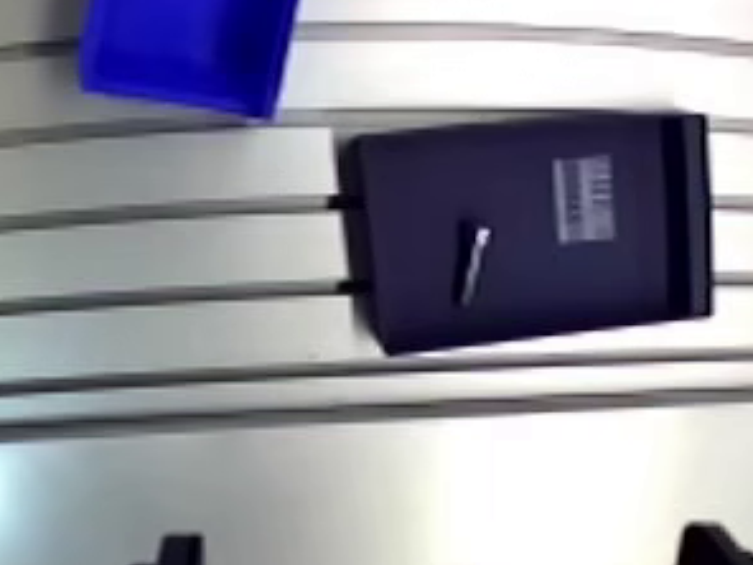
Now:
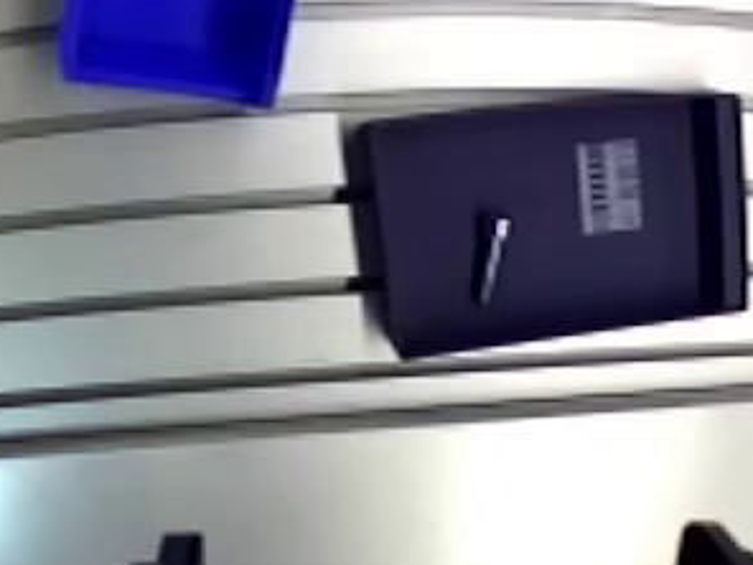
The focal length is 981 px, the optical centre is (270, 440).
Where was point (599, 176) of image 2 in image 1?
[574, 190]
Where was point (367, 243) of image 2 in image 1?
[357, 247]
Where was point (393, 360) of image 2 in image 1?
[379, 357]
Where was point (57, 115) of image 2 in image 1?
[74, 123]
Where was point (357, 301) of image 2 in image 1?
[347, 302]
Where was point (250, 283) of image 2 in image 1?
[248, 283]
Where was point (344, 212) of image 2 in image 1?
[336, 218]
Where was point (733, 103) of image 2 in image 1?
[701, 122]
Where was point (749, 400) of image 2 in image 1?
[716, 403]
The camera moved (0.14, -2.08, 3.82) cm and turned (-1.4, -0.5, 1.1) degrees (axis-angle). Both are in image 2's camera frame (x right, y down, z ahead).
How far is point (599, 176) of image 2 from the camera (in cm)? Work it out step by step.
Same point in image 1: (574, 190)
Lens distortion: too large to triangulate
Depth ≈ 50.1 cm
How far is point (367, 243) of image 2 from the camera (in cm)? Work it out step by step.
Same point in image 1: (357, 247)
Lens distortion: small
With the camera's turn undone = (357, 247) rotated by (1.4, 0.5, -1.1) degrees = (362, 220)
Parallax in y = 220 - 243 = -23 px
Pixels from centre = 220 - 440 = -220 px
Depth = (focal length × move down - pixels from centre × move ahead) / parallax = (981 × (-2.08) - (-220) × 3.82) / (-23) = (-2040.48 - (-840.4)) / (-23) = -1200.08 / (-23) = 52.2 cm
